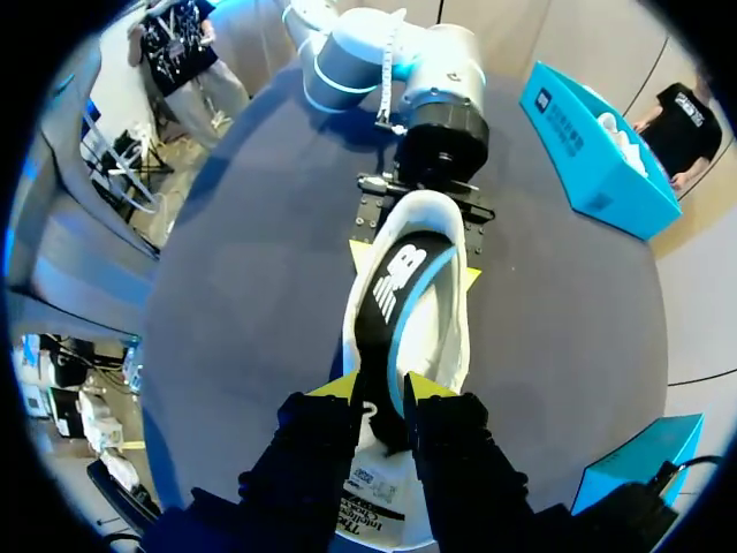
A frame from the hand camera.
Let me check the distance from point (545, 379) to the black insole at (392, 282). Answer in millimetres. 229 mm.
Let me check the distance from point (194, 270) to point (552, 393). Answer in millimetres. 471 mm.
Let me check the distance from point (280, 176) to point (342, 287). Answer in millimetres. 189 mm.
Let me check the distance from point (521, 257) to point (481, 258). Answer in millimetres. 58 mm.
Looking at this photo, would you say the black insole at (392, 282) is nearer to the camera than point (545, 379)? Yes.
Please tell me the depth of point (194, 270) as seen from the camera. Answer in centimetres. 24.4 cm.
